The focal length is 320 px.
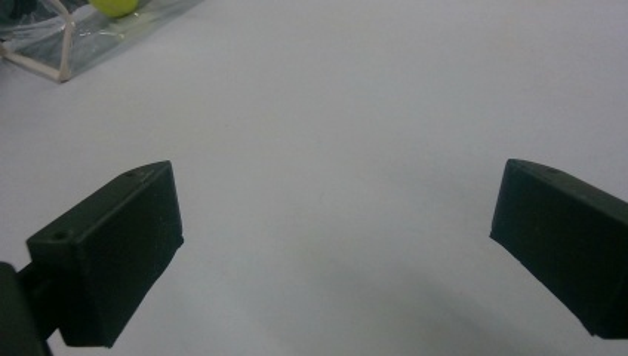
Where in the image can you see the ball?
(114, 8)

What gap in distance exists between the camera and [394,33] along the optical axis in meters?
0.271

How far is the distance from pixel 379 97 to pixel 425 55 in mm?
57

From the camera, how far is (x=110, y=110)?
0.287 m

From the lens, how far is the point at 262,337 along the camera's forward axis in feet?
0.425

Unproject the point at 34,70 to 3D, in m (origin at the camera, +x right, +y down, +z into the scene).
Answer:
(-0.334, -0.128, 0.383)

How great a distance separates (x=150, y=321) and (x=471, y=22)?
11.67 inches

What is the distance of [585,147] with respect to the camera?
0.509ft

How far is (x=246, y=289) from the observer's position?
0.145 m

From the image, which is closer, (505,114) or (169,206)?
(169,206)

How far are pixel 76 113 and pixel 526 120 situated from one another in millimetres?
360

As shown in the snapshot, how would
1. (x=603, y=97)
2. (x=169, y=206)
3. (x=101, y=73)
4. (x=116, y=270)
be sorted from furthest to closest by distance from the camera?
(x=101, y=73) > (x=603, y=97) > (x=169, y=206) > (x=116, y=270)

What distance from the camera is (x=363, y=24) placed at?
0.294 metres

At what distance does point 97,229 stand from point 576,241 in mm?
96

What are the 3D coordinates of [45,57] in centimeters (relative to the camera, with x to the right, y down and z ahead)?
(-34.9, -15.7, 41.6)

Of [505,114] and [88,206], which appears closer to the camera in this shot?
[88,206]

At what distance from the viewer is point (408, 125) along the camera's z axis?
0.634ft

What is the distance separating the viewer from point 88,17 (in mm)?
511
